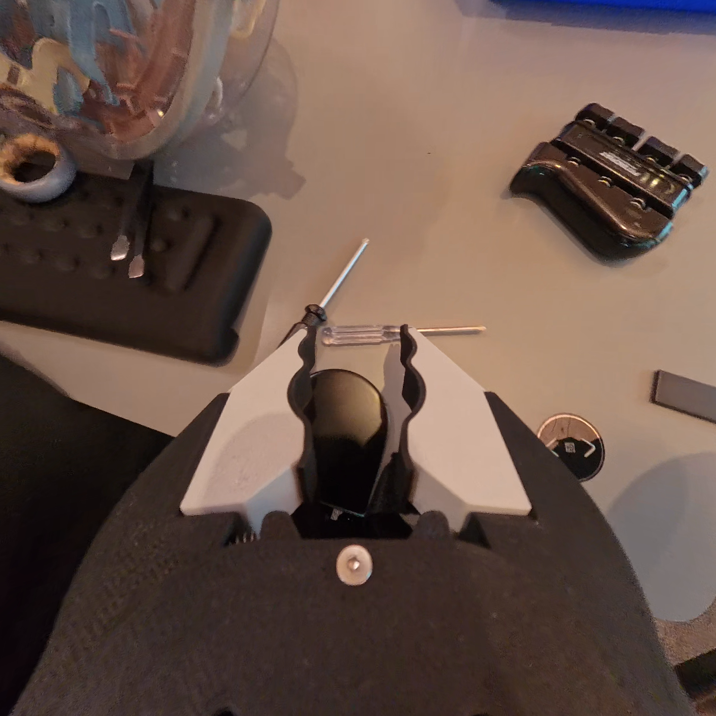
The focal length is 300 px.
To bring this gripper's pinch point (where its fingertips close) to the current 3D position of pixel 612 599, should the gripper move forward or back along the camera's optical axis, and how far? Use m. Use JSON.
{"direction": "back", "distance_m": 0.103}

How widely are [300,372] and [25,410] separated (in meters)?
0.177

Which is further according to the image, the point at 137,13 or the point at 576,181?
the point at 576,181

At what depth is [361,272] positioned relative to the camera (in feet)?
0.613

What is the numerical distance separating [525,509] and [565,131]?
0.227 m

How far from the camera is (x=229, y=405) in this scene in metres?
0.086

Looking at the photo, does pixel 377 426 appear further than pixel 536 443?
Yes

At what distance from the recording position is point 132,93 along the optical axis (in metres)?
0.131

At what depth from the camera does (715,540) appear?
0.483 feet

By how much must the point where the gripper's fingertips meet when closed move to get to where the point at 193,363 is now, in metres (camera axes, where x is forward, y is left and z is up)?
(0.025, 0.098, -0.018)

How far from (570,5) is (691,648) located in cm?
41.0

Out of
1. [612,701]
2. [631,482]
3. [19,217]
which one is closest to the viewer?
[612,701]

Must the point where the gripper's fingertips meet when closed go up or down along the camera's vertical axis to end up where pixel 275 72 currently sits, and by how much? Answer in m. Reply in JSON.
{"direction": "up", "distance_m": 0.199}

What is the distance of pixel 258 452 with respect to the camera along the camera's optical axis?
0.240 ft

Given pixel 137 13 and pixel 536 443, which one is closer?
pixel 536 443

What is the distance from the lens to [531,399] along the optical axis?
16.6 cm

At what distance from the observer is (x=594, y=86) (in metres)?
0.210

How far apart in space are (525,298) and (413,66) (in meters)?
0.194

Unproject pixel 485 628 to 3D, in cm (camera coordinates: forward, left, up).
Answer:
(4.3, -1.8, -3.9)

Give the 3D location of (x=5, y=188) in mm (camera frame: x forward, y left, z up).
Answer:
(171, 201, 96)

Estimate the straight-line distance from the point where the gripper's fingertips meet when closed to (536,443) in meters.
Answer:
0.096

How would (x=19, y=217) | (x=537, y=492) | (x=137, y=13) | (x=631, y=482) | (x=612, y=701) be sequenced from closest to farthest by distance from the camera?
(x=612, y=701) → (x=537, y=492) → (x=137, y=13) → (x=631, y=482) → (x=19, y=217)

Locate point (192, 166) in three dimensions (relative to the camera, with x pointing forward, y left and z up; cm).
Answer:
(20.9, 11.5, 13.3)

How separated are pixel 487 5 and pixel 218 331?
318 millimetres

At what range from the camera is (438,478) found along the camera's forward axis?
6.7 centimetres

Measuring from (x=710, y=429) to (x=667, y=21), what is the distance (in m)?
0.293

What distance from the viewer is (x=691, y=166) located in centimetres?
17.4
